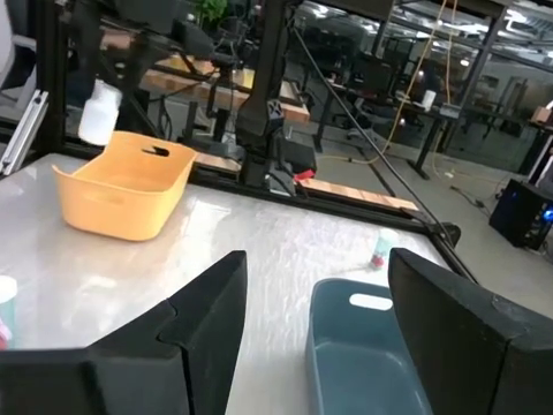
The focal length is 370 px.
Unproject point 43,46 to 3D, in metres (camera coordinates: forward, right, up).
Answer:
(0.587, -0.360, 0.249)

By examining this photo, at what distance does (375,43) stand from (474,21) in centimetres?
115.1

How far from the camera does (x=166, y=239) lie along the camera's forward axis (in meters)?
0.515

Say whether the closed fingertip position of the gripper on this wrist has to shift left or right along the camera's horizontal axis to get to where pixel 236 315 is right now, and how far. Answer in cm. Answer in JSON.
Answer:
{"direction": "left", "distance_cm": 2.4}

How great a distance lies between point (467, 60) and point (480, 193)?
5.055ft

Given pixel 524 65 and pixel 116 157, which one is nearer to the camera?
pixel 116 157

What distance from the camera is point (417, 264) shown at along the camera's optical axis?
0.092 m

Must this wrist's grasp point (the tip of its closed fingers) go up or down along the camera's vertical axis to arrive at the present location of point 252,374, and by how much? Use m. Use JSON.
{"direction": "down", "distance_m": 0.136}

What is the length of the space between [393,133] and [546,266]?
222.0 cm

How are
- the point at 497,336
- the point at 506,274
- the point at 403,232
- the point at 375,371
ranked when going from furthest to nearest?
the point at 506,274 → the point at 403,232 → the point at 375,371 → the point at 497,336

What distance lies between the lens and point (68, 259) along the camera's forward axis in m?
0.429

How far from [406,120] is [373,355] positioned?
4.420 m

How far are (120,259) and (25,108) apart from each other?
14.12 inches

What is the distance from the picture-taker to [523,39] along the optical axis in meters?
4.204

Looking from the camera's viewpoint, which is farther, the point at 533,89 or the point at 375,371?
the point at 533,89

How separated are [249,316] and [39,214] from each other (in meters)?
0.308

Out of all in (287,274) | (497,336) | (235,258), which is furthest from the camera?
(287,274)

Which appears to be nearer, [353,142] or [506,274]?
[506,274]

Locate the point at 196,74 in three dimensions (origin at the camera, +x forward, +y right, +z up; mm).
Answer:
(1845, -390, 651)

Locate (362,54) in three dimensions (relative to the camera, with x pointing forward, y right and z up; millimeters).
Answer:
(4151, 964, 1709)

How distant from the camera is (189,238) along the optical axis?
53.2 cm

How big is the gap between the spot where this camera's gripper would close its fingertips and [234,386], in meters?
0.268

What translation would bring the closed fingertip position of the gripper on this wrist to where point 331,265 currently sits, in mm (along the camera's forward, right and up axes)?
(446, 67, -68)

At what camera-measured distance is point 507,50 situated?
423.7 centimetres

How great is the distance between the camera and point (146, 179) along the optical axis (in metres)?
0.631

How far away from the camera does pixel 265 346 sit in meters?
0.383

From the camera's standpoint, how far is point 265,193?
2.348ft
